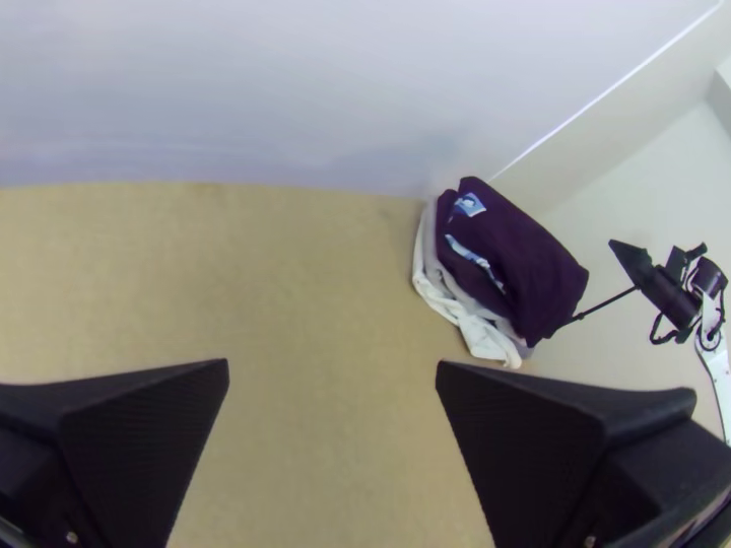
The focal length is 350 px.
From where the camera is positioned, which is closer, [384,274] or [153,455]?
[153,455]

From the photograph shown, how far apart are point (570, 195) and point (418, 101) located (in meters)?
1.500

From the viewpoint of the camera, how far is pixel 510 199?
1339 mm

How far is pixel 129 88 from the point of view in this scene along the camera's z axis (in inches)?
12.53

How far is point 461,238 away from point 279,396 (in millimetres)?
345

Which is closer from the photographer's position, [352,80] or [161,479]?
[161,479]

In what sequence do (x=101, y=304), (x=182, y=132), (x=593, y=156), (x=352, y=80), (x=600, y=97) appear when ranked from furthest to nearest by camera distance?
1. (x=593, y=156)
2. (x=600, y=97)
3. (x=352, y=80)
4. (x=182, y=132)
5. (x=101, y=304)

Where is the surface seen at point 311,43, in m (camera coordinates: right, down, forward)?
(-0.065, -0.311, 0.392)

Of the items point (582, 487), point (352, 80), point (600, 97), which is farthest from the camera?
point (600, 97)

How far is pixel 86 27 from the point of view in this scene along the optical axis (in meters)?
0.211

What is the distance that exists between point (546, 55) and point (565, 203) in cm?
139.4

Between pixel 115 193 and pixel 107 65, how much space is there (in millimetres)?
164

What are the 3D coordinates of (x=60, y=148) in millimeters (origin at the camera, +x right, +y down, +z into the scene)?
(-411, -178, 320)

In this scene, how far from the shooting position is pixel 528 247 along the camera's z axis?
58.5 centimetres

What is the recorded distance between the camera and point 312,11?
0.345 m

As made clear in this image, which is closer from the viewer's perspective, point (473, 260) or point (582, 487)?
point (582, 487)

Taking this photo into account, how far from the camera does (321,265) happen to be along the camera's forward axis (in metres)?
0.454

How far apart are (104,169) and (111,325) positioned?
0.984ft

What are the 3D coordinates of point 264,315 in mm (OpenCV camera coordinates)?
(-109, 45, 366)

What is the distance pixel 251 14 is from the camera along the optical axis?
31.5cm

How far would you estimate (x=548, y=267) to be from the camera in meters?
0.570

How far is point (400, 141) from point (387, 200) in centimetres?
16.2

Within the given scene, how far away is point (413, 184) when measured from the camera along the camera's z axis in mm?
904
